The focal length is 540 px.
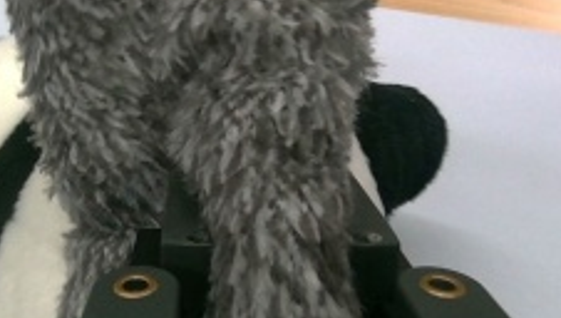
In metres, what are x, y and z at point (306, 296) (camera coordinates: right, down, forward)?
(0.003, 0.018, 0.069)

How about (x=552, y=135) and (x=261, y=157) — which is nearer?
(x=261, y=157)

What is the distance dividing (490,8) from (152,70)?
0.329 meters

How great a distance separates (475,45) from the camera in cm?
32.3

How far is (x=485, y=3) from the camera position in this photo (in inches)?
14.58

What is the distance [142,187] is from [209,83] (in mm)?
23

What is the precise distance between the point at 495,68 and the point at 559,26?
70 mm

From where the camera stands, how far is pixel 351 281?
7.6cm

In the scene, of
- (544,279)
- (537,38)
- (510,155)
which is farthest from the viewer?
(537,38)

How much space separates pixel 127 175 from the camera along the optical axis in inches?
3.56

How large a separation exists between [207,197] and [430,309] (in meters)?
0.033

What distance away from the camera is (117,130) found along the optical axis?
0.291 ft

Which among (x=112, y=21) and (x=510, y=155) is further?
(x=510, y=155)

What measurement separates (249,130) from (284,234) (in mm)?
16

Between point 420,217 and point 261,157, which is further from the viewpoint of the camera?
point 420,217

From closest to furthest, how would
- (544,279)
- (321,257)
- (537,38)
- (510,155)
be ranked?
(321,257), (544,279), (510,155), (537,38)

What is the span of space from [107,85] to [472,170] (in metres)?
0.222

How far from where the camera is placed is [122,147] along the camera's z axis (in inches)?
3.51

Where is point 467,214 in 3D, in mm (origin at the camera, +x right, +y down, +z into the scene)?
(85, 26, 260)

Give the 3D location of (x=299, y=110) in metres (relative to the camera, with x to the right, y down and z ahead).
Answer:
(0.002, -0.007, 0.077)

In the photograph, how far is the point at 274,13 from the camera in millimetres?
78

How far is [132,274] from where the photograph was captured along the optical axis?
0.234 ft

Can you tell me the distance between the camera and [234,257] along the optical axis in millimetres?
73
